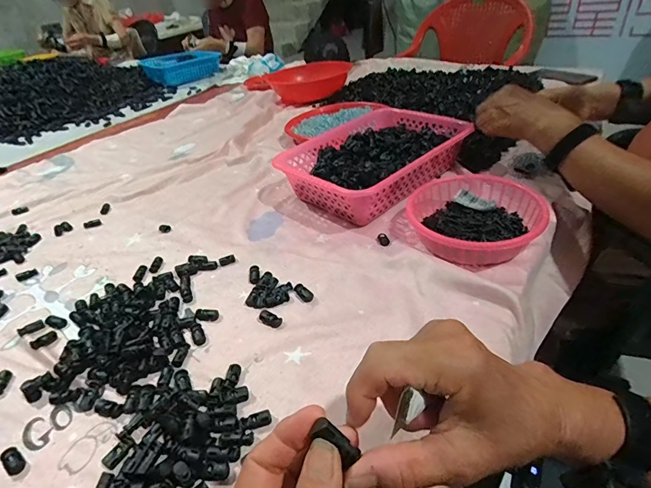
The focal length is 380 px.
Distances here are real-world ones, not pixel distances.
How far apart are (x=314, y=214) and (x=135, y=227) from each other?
30.6 cm

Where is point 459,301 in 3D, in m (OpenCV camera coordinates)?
(0.152, 0.066, 0.429)

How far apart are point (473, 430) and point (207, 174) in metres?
0.700

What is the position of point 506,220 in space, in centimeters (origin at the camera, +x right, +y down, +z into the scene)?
(24.7, -3.2, 51.9)

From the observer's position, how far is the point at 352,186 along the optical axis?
1.903 feet

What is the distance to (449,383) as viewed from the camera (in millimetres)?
189

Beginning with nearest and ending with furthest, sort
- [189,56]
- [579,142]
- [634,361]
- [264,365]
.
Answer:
[264,365] → [579,142] → [634,361] → [189,56]

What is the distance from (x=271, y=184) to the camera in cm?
70.9

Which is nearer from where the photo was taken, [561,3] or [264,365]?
[264,365]

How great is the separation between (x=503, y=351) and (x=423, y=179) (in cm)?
31.5

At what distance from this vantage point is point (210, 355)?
41.6 cm

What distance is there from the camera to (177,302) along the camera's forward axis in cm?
48.1

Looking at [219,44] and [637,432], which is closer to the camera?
[637,432]

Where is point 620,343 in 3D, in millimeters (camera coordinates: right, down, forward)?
(437, 148, 563)

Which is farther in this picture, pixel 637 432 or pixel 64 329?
pixel 64 329

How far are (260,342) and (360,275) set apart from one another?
149 millimetres

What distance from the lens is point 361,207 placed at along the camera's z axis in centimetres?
54.0

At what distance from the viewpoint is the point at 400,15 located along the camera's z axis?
202.3cm

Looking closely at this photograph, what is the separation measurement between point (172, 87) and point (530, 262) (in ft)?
4.377

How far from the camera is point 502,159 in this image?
67.6cm

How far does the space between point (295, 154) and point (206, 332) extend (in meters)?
0.348

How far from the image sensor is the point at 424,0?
1841mm

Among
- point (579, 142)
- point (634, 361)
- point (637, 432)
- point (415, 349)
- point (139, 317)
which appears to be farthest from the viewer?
point (634, 361)
